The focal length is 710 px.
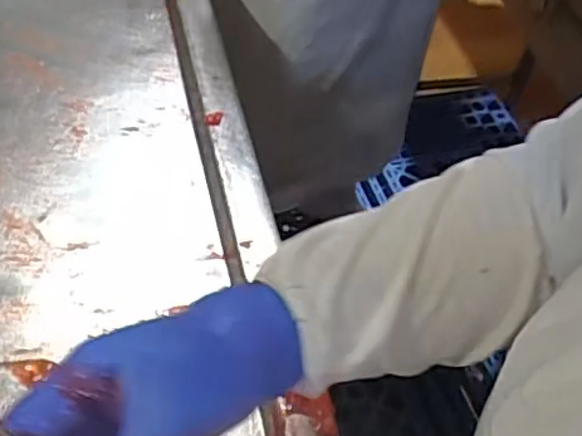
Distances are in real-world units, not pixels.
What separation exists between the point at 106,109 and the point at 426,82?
1.093 meters

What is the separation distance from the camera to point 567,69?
1082mm

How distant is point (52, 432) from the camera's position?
0.297 metres

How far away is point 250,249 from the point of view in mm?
580

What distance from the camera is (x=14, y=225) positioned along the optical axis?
24.84 inches

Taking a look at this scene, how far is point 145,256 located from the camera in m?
0.616

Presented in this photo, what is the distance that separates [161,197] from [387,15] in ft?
1.598

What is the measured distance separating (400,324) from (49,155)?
1.461ft

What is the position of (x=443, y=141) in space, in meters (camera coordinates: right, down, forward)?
(0.347, -0.171, 1.624)

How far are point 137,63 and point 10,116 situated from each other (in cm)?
14.4

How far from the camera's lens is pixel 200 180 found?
2.169ft

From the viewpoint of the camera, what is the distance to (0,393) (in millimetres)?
392

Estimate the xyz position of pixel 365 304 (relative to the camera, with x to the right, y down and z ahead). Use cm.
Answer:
(3.8, 4.5, 36.3)

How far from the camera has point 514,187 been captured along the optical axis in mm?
386

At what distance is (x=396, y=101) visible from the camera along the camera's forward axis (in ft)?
3.691

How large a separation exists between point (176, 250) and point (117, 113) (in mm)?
187

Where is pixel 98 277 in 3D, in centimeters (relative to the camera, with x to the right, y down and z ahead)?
(-16.1, 5.1, 60.1)
